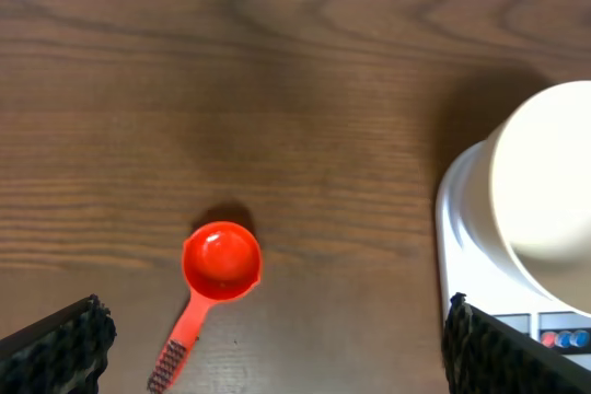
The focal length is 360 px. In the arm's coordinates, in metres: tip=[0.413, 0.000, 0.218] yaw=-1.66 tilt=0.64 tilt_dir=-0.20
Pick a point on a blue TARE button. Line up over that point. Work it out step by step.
Blue TARE button: pixel (580, 335)
Going straight down, the gripper lands at: (258, 282)
Offset right in the picture ≈ 0.287 m
Offset up in the picture ≈ -0.045 m
Picture right, in the arm's axes = (cos(yaw), sin(yaw)) = (cos(-1.66), sin(-1.66)) = (-0.089, -0.996)
Picture up, in the arm's axes = (-sin(yaw), cos(yaw)) = (0.996, -0.089)
Move = offset right · picture right + offset up · picture up = 0.287 · (-0.089, -0.996) + (-0.045) · (0.996, -0.089) = (-0.070, -0.282) m
Goal = tip + move = (0.413, 0.000) + (-0.070, -0.282) = (0.343, -0.282) m
Length of the move = √((-0.070)² + (-0.282)²) = 0.291 m
Lined up before moving (within 0.02 m)? 0.291 ≥ 0.02, so no
